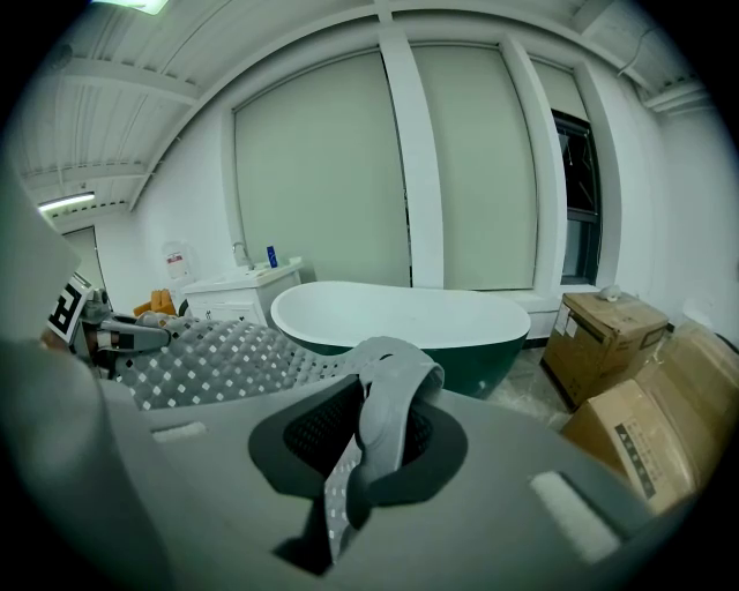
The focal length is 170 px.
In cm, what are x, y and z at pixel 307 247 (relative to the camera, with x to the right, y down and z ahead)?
(-48.3, -38.2, 136.9)

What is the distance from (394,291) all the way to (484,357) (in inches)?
26.01

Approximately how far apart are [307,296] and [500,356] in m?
1.020

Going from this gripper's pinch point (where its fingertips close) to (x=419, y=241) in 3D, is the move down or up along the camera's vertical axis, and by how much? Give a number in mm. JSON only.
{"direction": "up", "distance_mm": 376}

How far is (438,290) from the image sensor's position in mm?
1042

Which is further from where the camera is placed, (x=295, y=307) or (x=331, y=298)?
(x=331, y=298)

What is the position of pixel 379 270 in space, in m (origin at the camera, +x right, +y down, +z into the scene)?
(0.095, -0.178, 1.315)

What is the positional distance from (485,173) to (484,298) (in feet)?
2.663

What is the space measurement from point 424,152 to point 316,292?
1.077m

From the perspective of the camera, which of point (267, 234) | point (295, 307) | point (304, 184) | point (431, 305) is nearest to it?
point (295, 307)

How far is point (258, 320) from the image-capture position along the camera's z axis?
3.100 ft

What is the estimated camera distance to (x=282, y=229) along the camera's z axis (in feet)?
4.456

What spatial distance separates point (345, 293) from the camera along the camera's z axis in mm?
1142

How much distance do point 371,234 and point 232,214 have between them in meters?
1.318

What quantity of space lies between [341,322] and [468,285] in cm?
92.7

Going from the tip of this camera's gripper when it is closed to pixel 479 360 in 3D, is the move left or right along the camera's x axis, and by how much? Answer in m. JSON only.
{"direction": "right", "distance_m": 0.424}

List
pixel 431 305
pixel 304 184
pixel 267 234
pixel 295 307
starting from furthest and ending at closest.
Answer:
pixel 267 234 → pixel 304 184 → pixel 431 305 → pixel 295 307

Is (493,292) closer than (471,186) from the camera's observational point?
No

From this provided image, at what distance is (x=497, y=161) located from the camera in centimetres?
81.9

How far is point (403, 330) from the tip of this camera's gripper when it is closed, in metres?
1.042

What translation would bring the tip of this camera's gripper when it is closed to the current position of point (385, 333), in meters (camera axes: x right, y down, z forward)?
(0.125, 0.199, 1.007)

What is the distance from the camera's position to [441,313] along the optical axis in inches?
40.80

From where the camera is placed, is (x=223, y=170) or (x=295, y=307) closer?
(x=295, y=307)

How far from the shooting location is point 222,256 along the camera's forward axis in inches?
56.19

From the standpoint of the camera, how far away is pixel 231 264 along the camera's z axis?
1426mm

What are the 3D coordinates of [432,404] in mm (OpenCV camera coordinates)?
(30, 50, 69)

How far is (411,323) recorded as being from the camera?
3.592ft
